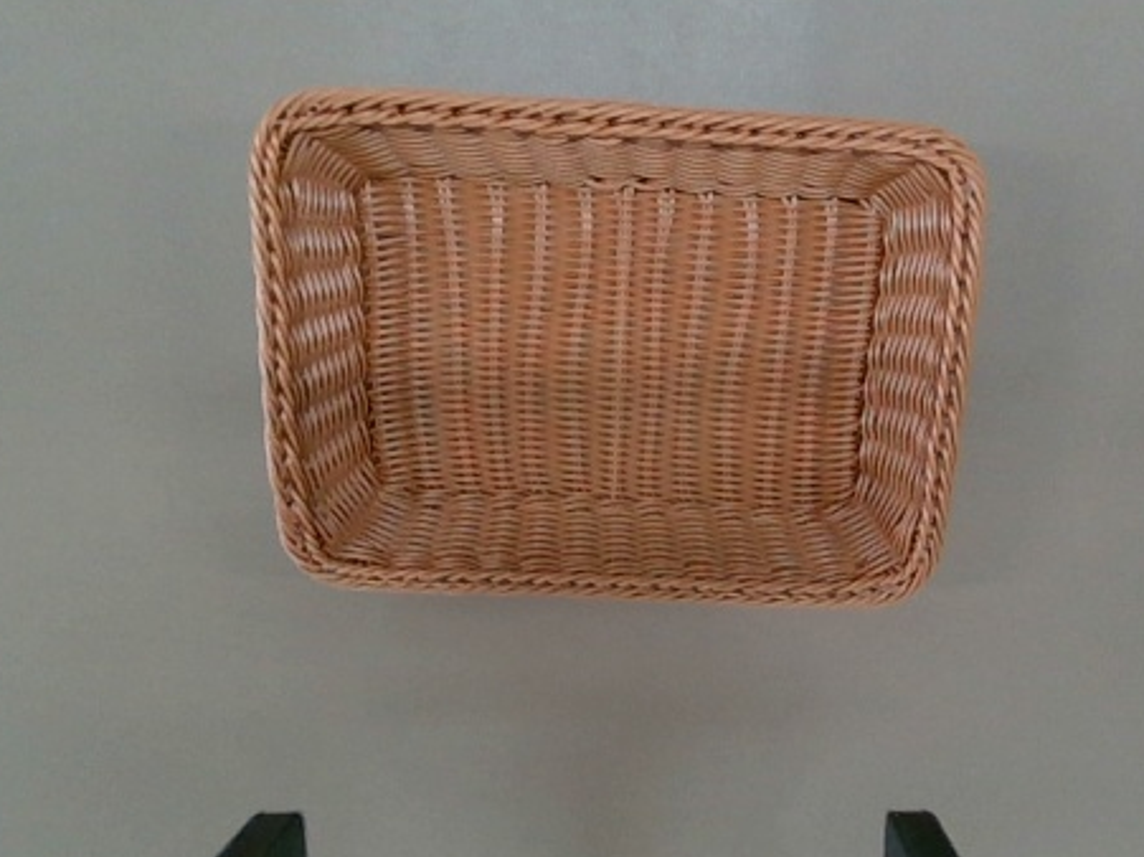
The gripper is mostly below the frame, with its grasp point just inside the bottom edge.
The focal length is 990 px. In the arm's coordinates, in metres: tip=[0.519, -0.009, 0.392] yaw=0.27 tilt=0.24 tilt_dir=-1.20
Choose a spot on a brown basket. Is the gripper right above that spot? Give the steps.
Brown basket: pixel (592, 348)
Spot straight below the gripper: (621, 346)
Error right in the image ≈ -0.016 m
Error up in the image ≈ -0.001 m
Image right, in the arm's axes = (cos(yaw), sin(yaw)) = (cos(0.27), sin(0.27)) = (0.964, 0.267)
Image up, in the arm's axes = (-sin(yaw), cos(yaw)) = (-0.267, 0.964)
Move = error right · image right + error up · image up = -0.016 · (0.964, 0.267) + (-0.001) · (-0.267, 0.964) = (-0.015, -0.005) m
New position = tip + move = (0.519, -0.009) + (-0.015, -0.005) = (0.504, -0.014) m
Distance to move = √((-0.015)² + (-0.005)²) = 0.016 m
Lined up (within 0.02 m)? 0.016 < 0.02, so yes
